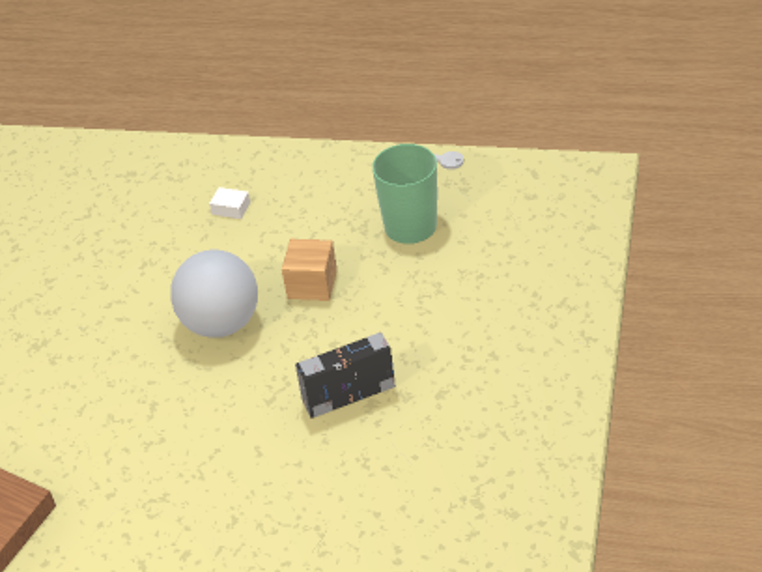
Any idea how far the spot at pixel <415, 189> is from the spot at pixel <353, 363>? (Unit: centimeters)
18.3
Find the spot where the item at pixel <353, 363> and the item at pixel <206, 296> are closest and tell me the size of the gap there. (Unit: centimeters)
8.2
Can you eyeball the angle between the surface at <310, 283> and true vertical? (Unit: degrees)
0
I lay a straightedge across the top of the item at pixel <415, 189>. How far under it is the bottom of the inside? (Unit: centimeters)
6.3
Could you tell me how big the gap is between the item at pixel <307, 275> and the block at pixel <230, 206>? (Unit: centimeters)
8.8
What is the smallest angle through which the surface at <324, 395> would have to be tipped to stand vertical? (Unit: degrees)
0
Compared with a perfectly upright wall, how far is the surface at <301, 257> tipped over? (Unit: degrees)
90
